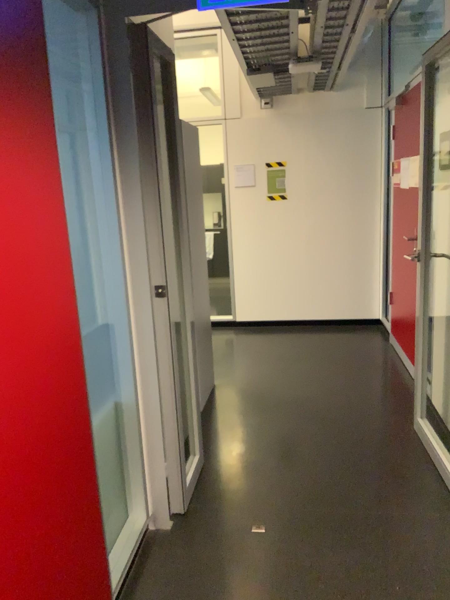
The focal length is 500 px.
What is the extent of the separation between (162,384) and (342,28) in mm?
2356

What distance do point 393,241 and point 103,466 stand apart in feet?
8.95

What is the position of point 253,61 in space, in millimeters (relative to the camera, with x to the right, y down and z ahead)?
(195, -1553, 3359)

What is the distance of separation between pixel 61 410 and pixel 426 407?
2.22 metres

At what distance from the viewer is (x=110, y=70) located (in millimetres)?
1867

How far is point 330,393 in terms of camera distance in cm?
357

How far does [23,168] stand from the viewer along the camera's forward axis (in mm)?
1259

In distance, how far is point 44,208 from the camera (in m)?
1.35

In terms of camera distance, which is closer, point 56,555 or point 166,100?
point 56,555

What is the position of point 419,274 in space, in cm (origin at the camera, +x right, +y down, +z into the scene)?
(121, -12, 311)

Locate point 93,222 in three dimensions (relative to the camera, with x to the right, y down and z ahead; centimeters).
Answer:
(-50, -27, 195)

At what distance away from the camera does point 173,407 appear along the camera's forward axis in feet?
7.44

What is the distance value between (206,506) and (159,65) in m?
2.00

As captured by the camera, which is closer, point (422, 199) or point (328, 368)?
point (422, 199)

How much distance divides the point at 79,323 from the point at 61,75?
942 mm

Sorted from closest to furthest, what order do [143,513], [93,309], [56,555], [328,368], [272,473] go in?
[56,555], [93,309], [143,513], [272,473], [328,368]

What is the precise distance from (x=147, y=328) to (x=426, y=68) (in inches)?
74.9

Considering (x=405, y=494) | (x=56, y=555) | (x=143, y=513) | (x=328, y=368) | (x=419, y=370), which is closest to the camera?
(x=56, y=555)

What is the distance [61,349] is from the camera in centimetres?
142

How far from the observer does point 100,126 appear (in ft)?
6.20

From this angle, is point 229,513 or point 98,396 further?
point 229,513

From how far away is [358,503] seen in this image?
7.63 feet

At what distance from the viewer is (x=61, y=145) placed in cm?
185
